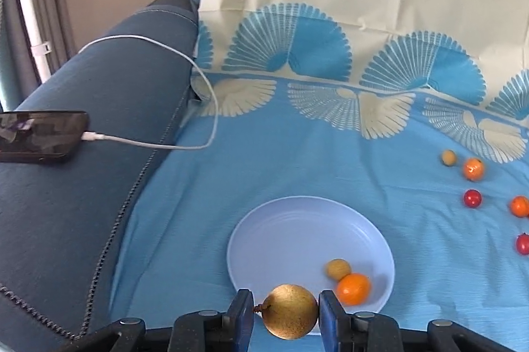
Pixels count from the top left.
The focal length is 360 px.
Which way should a wrist camera swing, right or left, to re-center its view from the small tan-yellow fruit at x=288, y=310 to the red tomato at x=471, y=198? -> Right
With image rows numbered from the top starting at zero, is the row number of the red tomato at x=471, y=198 larger than that of the small tan-yellow fruit at x=288, y=310? -> No
Which is nearer the right edge of the frame, the red tomato at x=471, y=198 or the small tan-yellow fruit at x=288, y=310? -> The red tomato
Pulled directly away from the camera, would the red tomato at x=471, y=198 lead the way ahead of the small tan-yellow fruit at x=288, y=310? -> Yes
